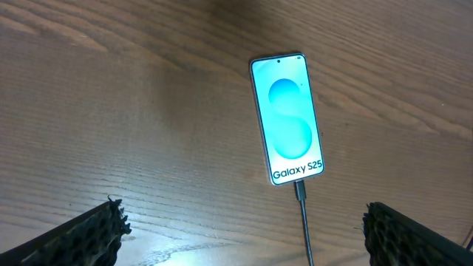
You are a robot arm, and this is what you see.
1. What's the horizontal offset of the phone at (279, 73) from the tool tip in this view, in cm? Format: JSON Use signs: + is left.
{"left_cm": -4.7}
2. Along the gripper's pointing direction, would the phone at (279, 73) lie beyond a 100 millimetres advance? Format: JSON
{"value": true}
